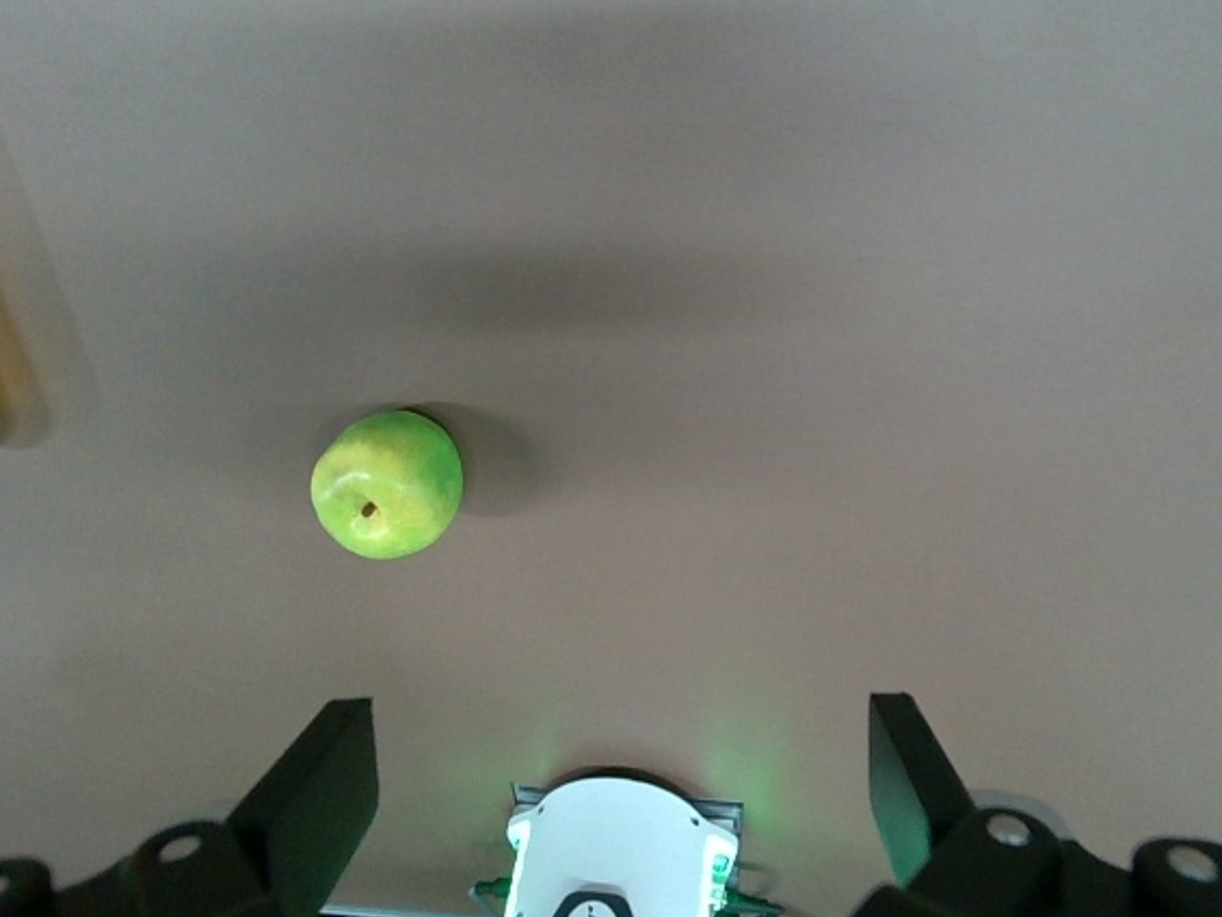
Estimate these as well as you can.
Can I get the width of the apple at (386, 483), in centimeters? -> roughly 8.5 cm
Tell me the distance from the camera to the apple at (386, 483). Give it in centimeters. -> roughly 45.3 cm
